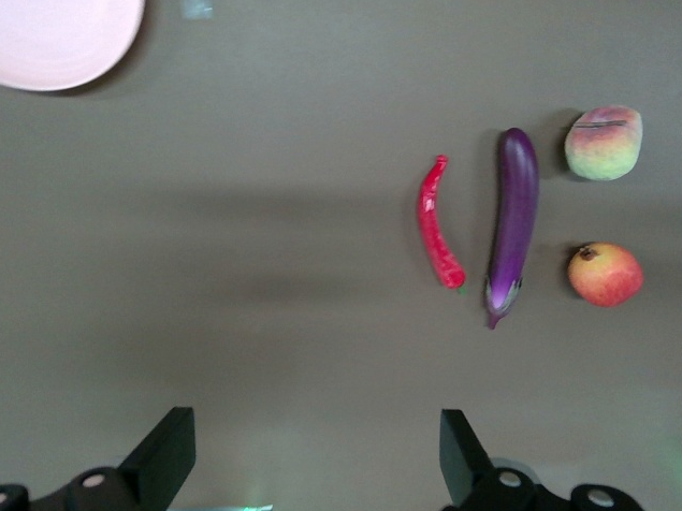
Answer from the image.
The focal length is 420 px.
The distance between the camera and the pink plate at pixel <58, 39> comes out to 379 millimeters.
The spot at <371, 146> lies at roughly 456 millimeters from the camera.
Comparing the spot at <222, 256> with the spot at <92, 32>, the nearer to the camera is the spot at <92, 32>.
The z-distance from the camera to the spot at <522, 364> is 584 millimeters.
